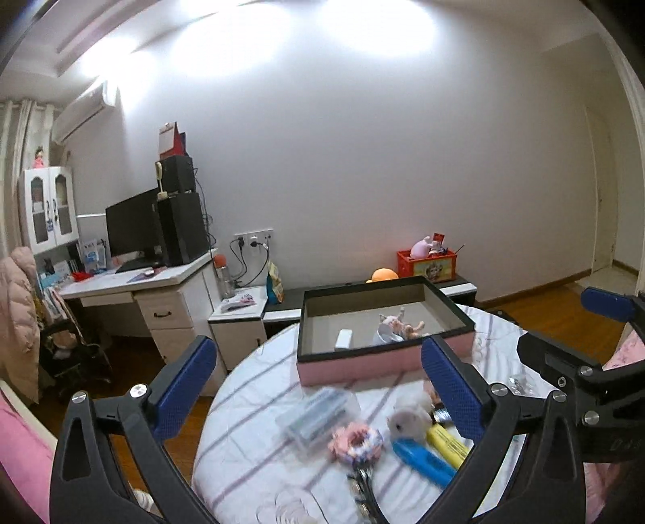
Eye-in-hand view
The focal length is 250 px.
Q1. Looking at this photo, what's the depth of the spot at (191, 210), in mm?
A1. 1220

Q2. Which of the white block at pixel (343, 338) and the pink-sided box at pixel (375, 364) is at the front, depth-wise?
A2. pink-sided box

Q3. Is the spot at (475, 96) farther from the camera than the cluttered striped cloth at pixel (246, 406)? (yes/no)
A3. Yes

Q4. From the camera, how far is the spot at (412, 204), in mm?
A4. 1412

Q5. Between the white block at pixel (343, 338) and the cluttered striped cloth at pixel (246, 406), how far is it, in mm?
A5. 183

